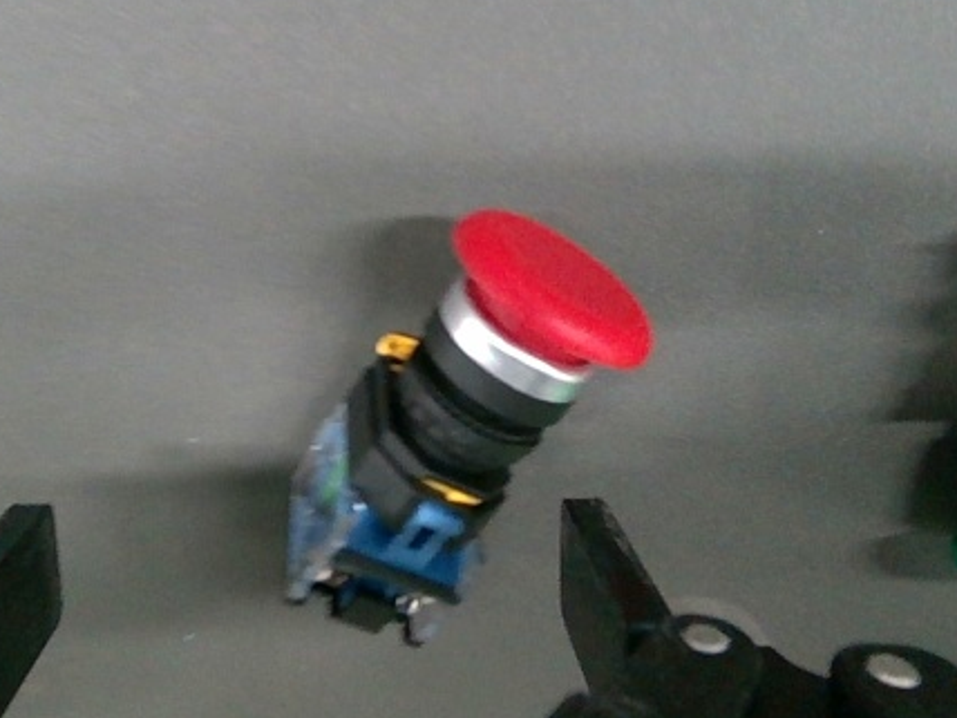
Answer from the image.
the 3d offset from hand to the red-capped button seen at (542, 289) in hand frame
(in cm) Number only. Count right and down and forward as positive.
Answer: (+3.7, -5.6, -2.6)
